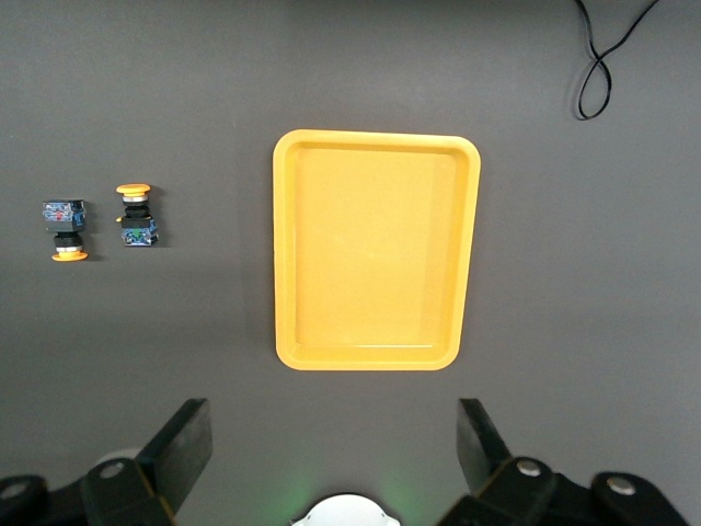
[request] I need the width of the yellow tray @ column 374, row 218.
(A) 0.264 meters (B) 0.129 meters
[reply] A
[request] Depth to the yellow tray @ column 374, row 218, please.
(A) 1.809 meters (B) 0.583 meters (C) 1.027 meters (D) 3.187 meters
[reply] B
